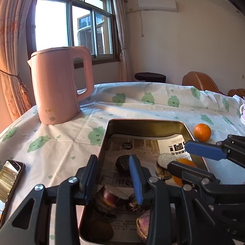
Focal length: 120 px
Do you think the dark round fruit seen at [123, 166] or the pink kettle seen at [58, 85] is closer to the camera? Answer: The dark round fruit
Tell me the distance between the pink kettle seen at [58, 85] and the purple fruit seen at [143, 224]. Answer: 13 inches
From the dark round fruit seen at [123, 166], how far is point [74, 129]? Answer: 7 inches
Measure point [39, 66] to the metal tin seen at [144, 121], straight line. Answer: 11 inches
Of the purple fruit seen at [143, 224] and the metal tin seen at [144, 121], which sits deeper in the scene? Answer: The metal tin
How far would I have to move to get from point [41, 179] to point [186, 94] in a straight line? Answer: 19 inches
How far back from the lens is point [41, 179]? Answer: 6 inches
